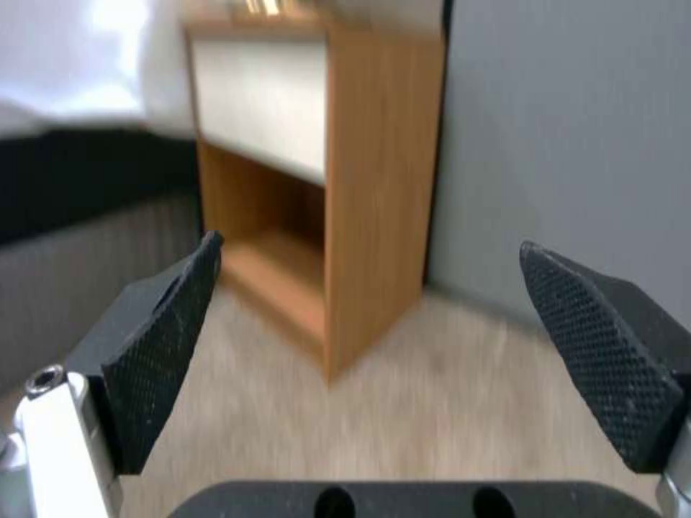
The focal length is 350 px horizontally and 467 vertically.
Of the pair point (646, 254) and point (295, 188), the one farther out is point (295, 188).
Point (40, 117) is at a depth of 51.5cm.
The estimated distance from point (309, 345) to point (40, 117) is 47.1cm.
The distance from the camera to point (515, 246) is 73.0cm.
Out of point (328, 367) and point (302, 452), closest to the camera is point (302, 452).
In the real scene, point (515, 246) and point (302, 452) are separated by 53.7cm, point to point.
